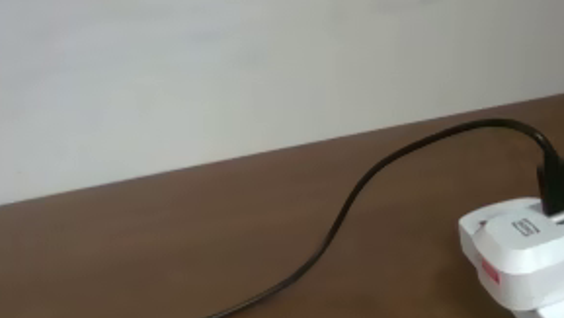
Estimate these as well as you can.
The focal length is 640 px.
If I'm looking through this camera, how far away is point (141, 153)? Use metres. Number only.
0.650
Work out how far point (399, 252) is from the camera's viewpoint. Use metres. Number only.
0.425
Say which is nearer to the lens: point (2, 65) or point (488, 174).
point (488, 174)
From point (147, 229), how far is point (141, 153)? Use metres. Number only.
0.119
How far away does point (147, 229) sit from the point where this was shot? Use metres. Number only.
0.554
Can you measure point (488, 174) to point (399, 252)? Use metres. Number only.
0.117
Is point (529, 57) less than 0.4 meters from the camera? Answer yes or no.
No
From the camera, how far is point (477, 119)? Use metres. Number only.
0.587
